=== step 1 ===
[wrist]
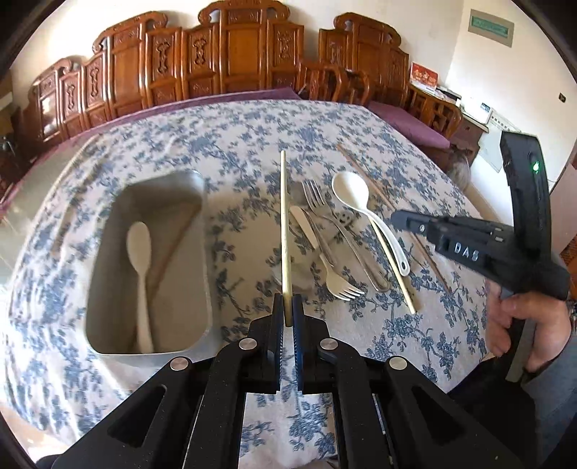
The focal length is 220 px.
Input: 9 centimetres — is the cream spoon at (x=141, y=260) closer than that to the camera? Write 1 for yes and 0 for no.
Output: 0
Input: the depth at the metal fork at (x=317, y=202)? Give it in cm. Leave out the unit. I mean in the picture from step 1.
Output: 30.8
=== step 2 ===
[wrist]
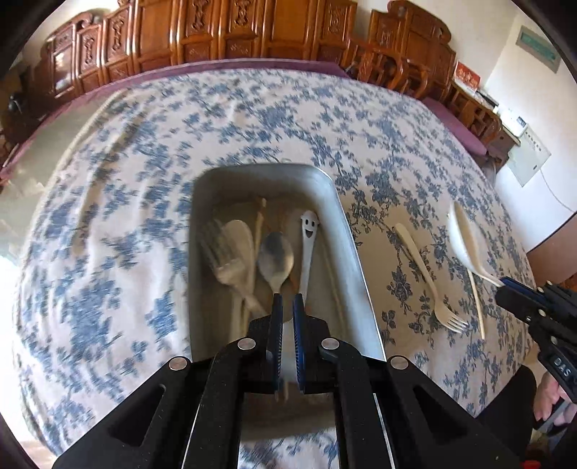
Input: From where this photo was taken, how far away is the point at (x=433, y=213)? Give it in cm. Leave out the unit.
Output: 27.6
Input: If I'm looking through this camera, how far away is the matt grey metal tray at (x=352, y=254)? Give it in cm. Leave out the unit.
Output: 16.2
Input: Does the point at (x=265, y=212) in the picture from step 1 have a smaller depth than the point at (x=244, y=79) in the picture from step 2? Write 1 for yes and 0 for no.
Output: 1
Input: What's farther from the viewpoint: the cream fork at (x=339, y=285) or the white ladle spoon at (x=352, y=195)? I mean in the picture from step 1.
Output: white ladle spoon
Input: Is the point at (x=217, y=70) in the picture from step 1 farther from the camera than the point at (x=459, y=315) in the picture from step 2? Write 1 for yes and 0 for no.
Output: 1
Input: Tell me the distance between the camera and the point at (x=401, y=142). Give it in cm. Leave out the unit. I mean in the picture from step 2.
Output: 36.1
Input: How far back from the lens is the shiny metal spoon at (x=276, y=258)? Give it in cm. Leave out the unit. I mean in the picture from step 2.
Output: 18.2
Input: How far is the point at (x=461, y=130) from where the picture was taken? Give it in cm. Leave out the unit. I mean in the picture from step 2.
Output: 79.8
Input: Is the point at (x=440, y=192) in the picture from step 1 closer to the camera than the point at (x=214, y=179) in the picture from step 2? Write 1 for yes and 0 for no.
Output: 0
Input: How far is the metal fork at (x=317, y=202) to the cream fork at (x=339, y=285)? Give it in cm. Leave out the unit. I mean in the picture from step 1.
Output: 13.1
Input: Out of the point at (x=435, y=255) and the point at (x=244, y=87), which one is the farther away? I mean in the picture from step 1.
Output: point at (x=244, y=87)
